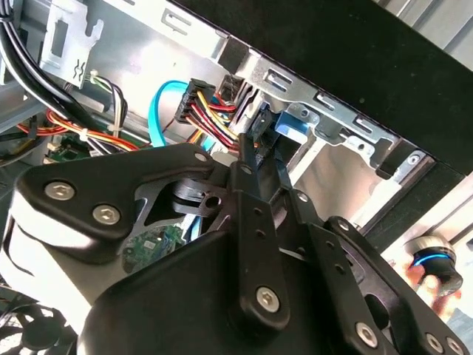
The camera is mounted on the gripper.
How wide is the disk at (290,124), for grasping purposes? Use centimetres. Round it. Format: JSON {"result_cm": 1}
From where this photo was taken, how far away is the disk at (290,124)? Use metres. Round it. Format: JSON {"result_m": 0.14}
